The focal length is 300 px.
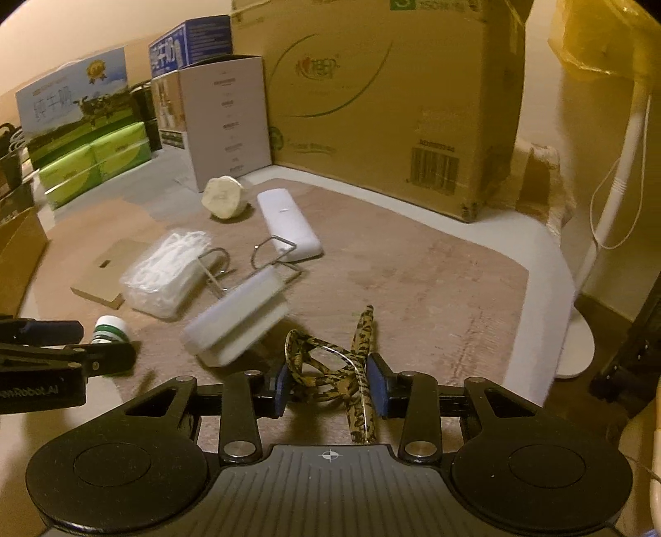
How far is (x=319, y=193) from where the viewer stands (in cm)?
37.0

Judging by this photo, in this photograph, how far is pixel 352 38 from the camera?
25.7 cm

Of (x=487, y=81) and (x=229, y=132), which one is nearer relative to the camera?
(x=487, y=81)

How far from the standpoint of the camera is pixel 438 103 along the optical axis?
0.250 metres

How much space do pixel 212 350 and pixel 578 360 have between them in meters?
0.923

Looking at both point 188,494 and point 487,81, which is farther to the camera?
point 487,81

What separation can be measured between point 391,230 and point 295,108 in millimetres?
226

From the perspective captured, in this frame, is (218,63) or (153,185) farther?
(153,185)

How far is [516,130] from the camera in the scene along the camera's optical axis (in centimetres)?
38.1

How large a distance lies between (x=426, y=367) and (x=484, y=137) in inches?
8.92

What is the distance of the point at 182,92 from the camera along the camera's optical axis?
29.9 centimetres

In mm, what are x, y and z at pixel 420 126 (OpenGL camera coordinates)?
(94, 164, -279)

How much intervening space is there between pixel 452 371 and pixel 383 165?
9.93 inches

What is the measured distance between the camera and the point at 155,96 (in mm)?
354

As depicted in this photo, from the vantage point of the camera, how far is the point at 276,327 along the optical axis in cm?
21.0

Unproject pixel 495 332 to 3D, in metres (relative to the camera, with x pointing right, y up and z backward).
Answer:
(0.118, -0.034, -0.196)

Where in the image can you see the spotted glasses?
(330, 372)

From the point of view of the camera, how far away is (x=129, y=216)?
0.362 meters
